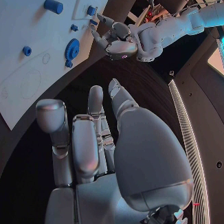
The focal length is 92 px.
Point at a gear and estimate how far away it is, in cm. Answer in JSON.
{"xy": [73, 49], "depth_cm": 23.2}
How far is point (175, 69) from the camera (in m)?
2.607
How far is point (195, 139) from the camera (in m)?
1.398
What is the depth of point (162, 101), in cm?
187.3
